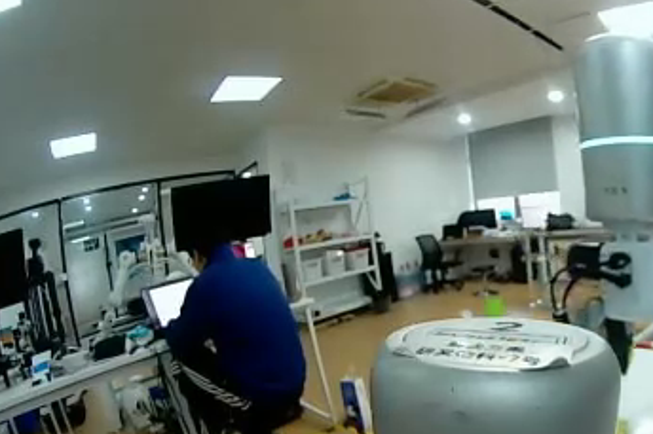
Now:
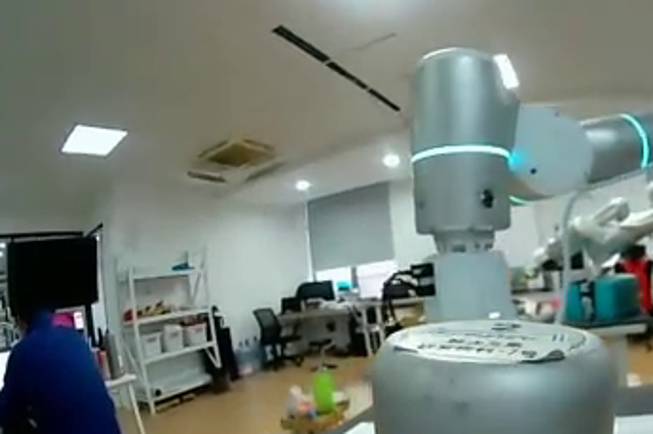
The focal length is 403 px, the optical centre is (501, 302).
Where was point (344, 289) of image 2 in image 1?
[507, 218]
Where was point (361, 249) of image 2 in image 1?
[524, 179]
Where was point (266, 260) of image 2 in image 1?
[429, 188]
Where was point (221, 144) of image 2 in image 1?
[380, 84]
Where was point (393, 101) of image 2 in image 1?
[557, 41]
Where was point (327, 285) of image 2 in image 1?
[489, 213]
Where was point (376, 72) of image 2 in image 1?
[539, 15]
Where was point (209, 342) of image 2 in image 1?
[371, 266]
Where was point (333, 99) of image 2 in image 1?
[496, 39]
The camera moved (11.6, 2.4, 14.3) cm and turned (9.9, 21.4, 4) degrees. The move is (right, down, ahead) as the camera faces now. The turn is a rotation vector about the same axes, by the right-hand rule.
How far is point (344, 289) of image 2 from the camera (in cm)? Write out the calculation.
Match in image 1: (507, 218)
Lens distortion: too large to triangulate
Depth by eye ~ 545.5 cm
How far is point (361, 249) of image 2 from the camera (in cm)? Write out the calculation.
Match in image 1: (524, 179)
Lens distortion: too large to triangulate
Depth by eye ~ 542.3 cm
